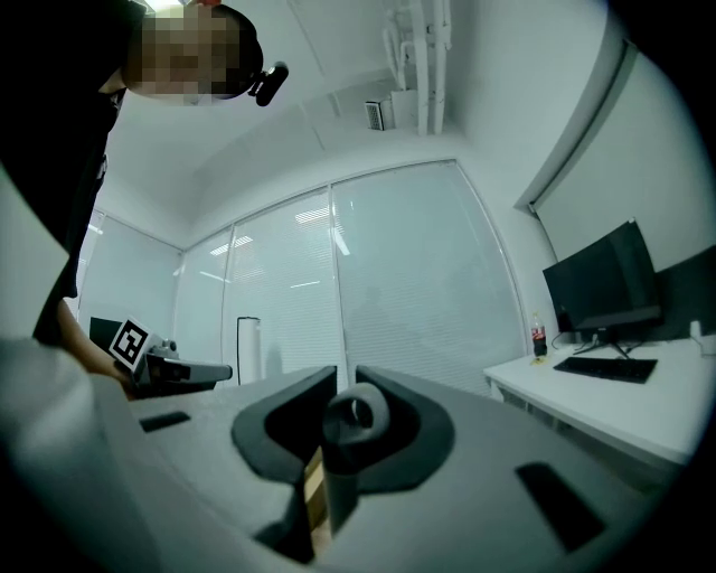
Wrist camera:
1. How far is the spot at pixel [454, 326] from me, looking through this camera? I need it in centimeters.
The camera is 89.2 centimeters from the spot at pixel [454, 326].
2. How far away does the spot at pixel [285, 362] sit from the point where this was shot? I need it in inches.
Estimated at 42.8 inches.
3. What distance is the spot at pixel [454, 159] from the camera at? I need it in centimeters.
About 111.0 centimeters from the camera.
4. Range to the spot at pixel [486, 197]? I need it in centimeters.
The camera is 97.5 centimeters from the spot at pixel [486, 197].
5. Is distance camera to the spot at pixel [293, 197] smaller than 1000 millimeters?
no
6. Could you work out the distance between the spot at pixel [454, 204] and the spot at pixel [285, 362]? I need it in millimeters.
Close to 1656 millimeters.
